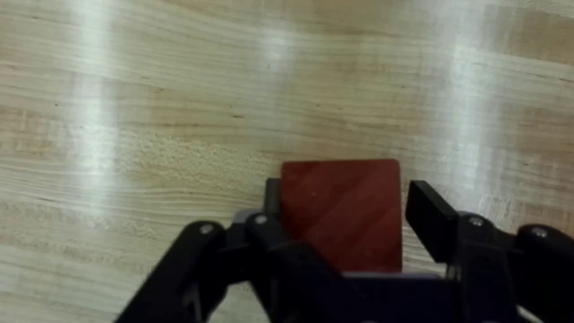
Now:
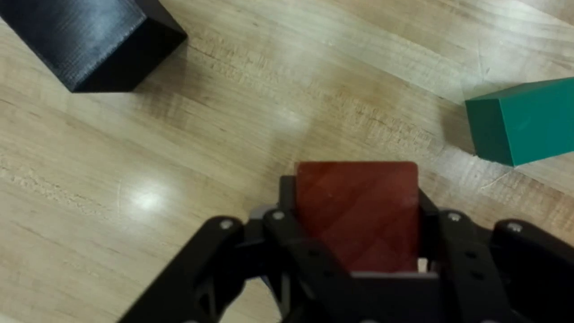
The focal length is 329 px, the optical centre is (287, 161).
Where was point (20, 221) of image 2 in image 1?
out of view
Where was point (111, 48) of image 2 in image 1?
out of view
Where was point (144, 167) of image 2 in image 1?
out of view
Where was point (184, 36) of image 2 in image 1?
out of view
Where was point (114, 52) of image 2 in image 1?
out of view
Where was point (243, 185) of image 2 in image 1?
out of view
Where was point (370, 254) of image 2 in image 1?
moved
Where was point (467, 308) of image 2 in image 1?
on the gripper
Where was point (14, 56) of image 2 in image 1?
out of view
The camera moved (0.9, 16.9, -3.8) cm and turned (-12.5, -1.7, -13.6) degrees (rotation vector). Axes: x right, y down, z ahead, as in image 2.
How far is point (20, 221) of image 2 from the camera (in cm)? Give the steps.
Same point in image 1: out of view, so can't triangulate
Estimated depth ≈ 29.5 cm
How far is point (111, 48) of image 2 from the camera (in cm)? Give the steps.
Same point in image 1: out of view, so can't triangulate
Estimated depth ≈ 18.8 cm
